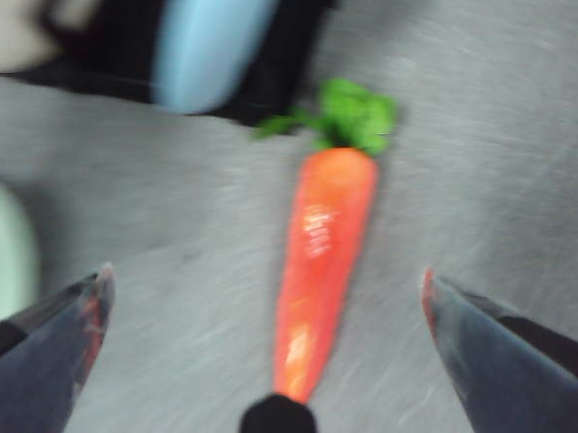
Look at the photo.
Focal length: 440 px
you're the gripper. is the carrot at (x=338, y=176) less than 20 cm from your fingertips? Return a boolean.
true

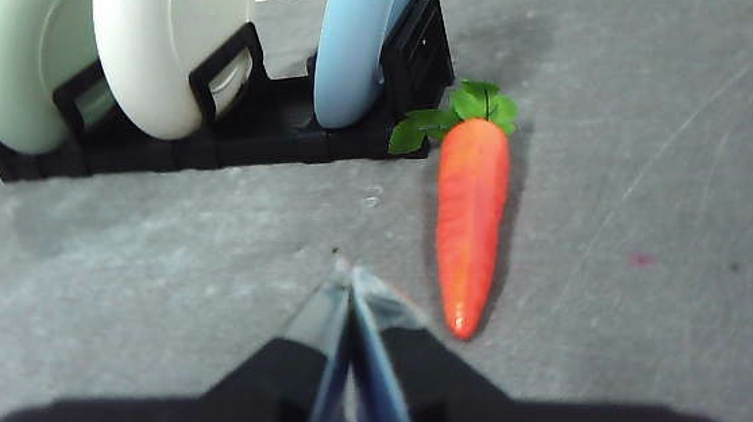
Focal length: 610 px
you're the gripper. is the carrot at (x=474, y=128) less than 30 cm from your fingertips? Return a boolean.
true

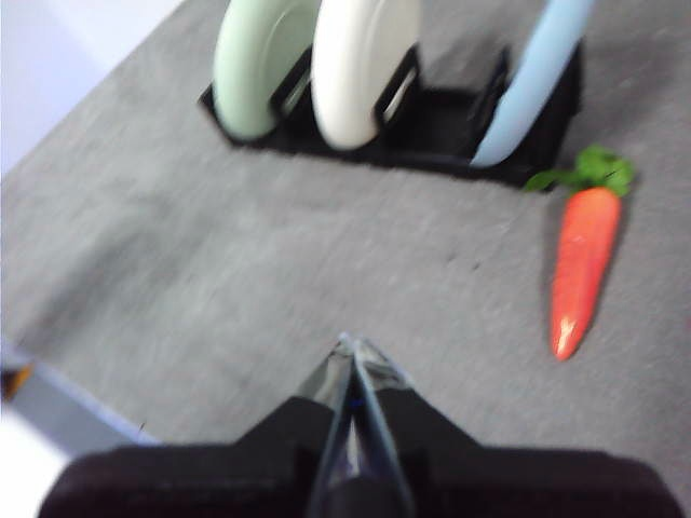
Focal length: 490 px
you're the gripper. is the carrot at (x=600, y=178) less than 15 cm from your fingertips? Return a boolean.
false

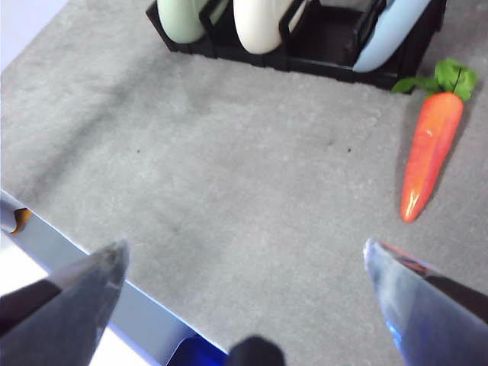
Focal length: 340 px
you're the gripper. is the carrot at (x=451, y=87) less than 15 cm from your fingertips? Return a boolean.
false

